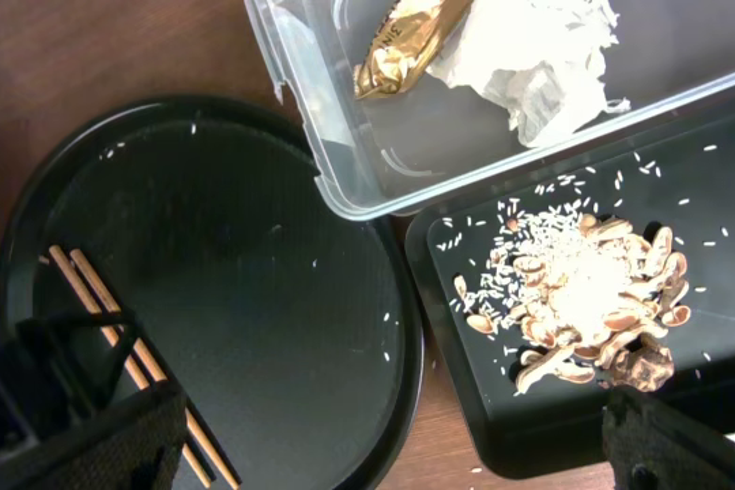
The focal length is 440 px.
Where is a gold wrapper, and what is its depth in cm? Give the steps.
Position in the image: (421, 21)
Edges: (381, 26), (430, 60)
Size in pixels = √((430 − 381)² + (60 − 26)²) = 60 px
Physical size ≈ 3.8 cm
Distance = focal length × physical size / size in pixels = 440 × 3.8 / 60 = 27.9 cm
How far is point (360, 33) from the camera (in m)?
0.31
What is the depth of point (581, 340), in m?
0.30
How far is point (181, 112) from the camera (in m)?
0.34
